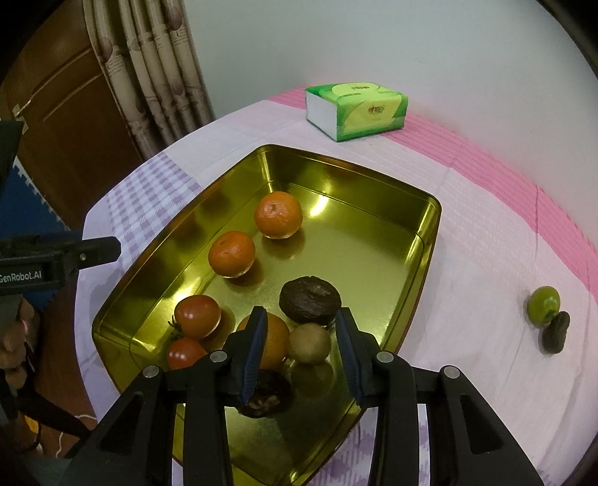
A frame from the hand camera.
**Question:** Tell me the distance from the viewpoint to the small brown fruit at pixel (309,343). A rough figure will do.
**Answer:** about 12 centimeters

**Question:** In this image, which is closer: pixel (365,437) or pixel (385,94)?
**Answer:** pixel (365,437)

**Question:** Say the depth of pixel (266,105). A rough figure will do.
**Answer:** about 41 centimeters

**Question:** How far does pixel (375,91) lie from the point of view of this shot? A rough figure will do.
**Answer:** about 26 centimeters

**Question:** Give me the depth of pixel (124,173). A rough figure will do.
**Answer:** about 86 centimeters

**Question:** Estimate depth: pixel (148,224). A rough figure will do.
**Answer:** about 23 centimeters

